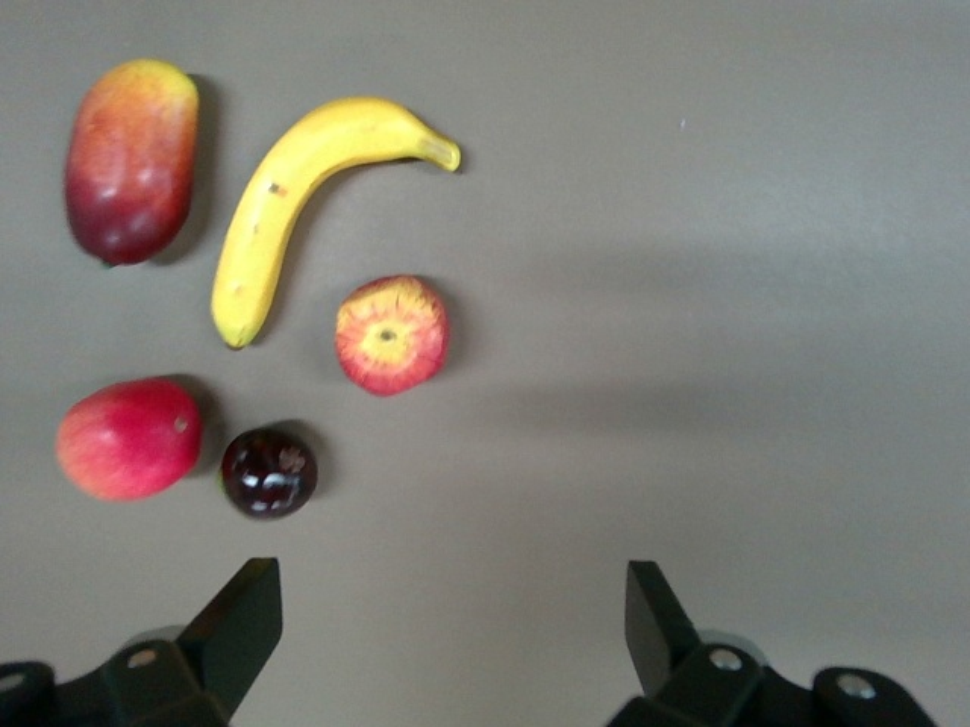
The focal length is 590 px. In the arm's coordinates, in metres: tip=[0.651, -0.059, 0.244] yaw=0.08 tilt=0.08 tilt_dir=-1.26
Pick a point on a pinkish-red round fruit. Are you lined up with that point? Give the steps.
Pinkish-red round fruit: at (129, 439)
Where the gripper would land: (469, 401)
Offset right in the image ~ -0.200 m
Offset up in the image ~ -0.005 m
Image right, in the arm's axes = (cos(yaw), sin(yaw)) = (cos(0.08), sin(0.08)) = (0.997, 0.080)
Image up, in the arm's axes = (-sin(yaw), cos(yaw)) = (-0.080, 0.997)
Move = offset right * image right + offset up * image up = -0.200 * (0.997, 0.080) + (-0.005) * (-0.080, 0.997) = (-0.199, -0.021) m
Goal = tip + move = (0.651, -0.059) + (-0.199, -0.021) = (0.452, -0.080) m
Length of the move = sqrt((-0.199)**2 + (-0.021)**2) = 0.200 m
Lined up (within 0.02 m)? 0.200 >= 0.02, so no
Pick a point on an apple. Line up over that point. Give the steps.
Apple: at (390, 332)
Where the gripper would land: (469, 401)
Offset right in the image ~ -0.043 m
Offset up in the image ~ 0.056 m
Image right, in the arm's axes = (cos(yaw), sin(yaw)) = (cos(0.08), sin(0.08)) = (0.997, 0.080)
Image up, in the arm's axes = (-sin(yaw), cos(yaw)) = (-0.080, 0.997)
Move = offset right * image right + offset up * image up = -0.043 * (0.997, 0.080) + 0.056 * (-0.080, 0.997) = (-0.047, 0.052) m
Goal = tip + move = (0.651, -0.059) + (-0.047, 0.052) = (0.604, -0.007) m
Length of the move = sqrt((-0.047)**2 + 0.052**2) = 0.070 m
Already lined up (within 0.02 m)? 0.070 >= 0.02, so no
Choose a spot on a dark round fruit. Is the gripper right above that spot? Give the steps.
Dark round fruit: at (269, 473)
Where the gripper would land: (469, 401)
Offset right in the image ~ -0.126 m
Offset up in the image ~ -0.033 m
Image right, in the arm's axes = (cos(yaw), sin(yaw)) = (cos(0.08), sin(0.08)) = (0.997, 0.080)
Image up, in the arm's axes = (-sin(yaw), cos(yaw)) = (-0.080, 0.997)
Move = offset right * image right + offset up * image up = -0.126 * (0.997, 0.080) + (-0.033) * (-0.080, 0.997) = (-0.123, -0.043) m
Goal = tip + move = (0.651, -0.059) + (-0.123, -0.043) = (0.528, -0.102) m
Length of the move = sqrt((-0.123)**2 + (-0.043)**2) = 0.130 m
Lined up (within 0.02 m)? 0.130 >= 0.02, so no
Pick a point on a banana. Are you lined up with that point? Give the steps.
Banana: at (281, 196)
Where the gripper would land: (469, 401)
Offset right in the image ~ -0.107 m
Offset up in the image ~ 0.136 m
Image right, in the arm's axes = (cos(yaw), sin(yaw)) = (cos(0.08), sin(0.08)) = (0.997, 0.080)
Image up, in the arm's axes = (-sin(yaw), cos(yaw)) = (-0.080, 0.997)
Move = offset right * image right + offset up * image up = -0.107 * (0.997, 0.080) + 0.136 * (-0.080, 0.997) = (-0.118, 0.127) m
Goal = tip + move = (0.651, -0.059) + (-0.118, 0.127) = (0.533, 0.068) m
Length of the move = sqrt((-0.118)**2 + 0.127**2) = 0.173 m
Lined up (within 0.02 m)? 0.173 >= 0.02, so no
